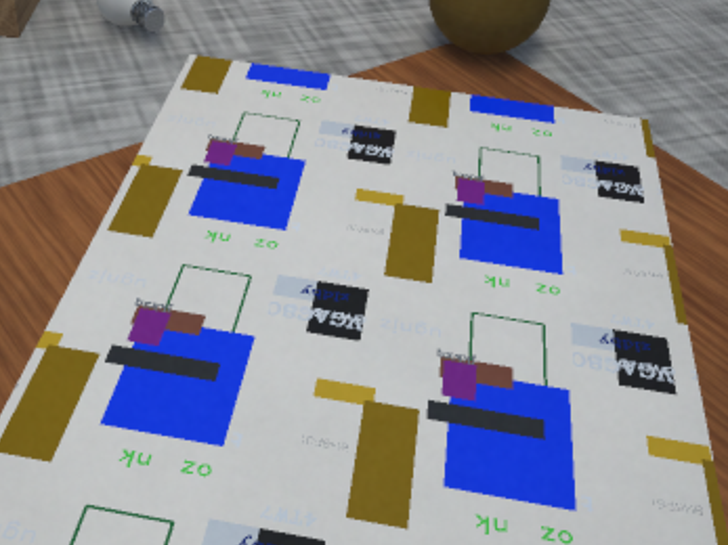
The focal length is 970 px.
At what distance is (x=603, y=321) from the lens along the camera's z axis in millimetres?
339

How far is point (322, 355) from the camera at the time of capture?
0.313m

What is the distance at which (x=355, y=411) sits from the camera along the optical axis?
11.69 inches

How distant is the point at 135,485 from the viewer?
0.879 feet

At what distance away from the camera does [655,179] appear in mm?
407

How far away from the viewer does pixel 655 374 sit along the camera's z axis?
1.062 feet

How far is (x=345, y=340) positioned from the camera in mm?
319

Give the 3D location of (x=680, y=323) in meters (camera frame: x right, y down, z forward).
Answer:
(0.108, 0.017, 0.343)

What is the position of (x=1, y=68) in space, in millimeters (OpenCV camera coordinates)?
(-162, -92, 421)

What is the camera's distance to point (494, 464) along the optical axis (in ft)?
0.946

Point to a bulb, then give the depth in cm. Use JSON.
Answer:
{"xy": [129, 1], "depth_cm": 44.0}
